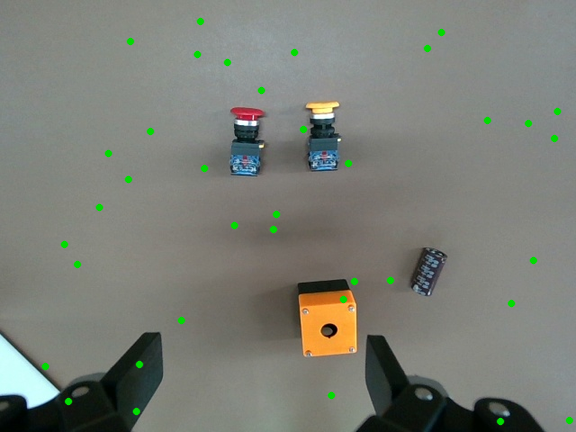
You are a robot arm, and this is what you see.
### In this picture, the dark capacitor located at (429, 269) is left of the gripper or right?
Right

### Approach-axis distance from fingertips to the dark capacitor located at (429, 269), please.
0.304m

